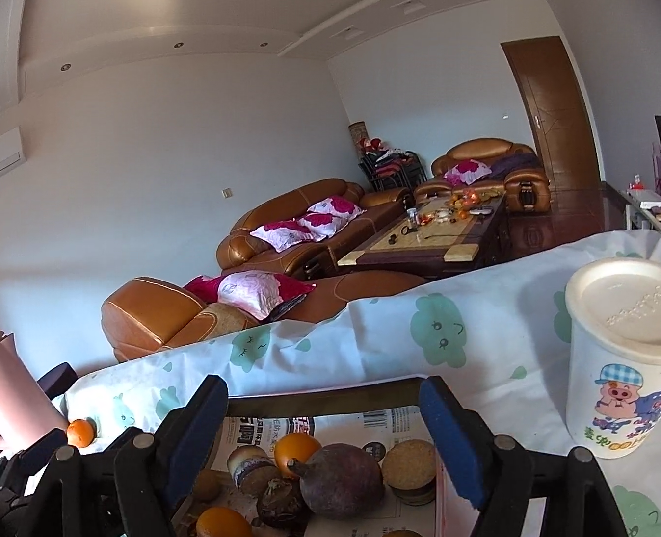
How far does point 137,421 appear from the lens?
0.904 ft

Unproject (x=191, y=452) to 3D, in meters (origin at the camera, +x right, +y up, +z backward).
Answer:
(-0.041, -0.053, -0.069)

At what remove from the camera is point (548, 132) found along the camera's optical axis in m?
2.892

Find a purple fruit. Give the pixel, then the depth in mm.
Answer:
(343,481), 129 mm

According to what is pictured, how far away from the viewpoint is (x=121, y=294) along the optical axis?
3.897ft

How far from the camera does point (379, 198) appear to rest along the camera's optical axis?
3.477 m

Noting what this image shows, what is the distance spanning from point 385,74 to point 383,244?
3.423 m

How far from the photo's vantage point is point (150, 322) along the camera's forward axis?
1069mm

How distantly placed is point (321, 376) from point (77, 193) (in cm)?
259.3

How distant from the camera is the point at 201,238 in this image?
258.5 centimetres

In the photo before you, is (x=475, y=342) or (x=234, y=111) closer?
(x=475, y=342)

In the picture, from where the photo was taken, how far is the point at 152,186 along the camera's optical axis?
2.233m

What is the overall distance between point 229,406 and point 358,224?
2639 millimetres

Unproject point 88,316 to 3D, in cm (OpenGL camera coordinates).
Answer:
(-187.3, -31.8, -175.4)

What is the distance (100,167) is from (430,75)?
4.042 m

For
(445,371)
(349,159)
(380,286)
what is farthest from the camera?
(349,159)

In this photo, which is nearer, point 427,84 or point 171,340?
point 171,340

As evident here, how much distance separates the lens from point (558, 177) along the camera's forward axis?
10.005ft
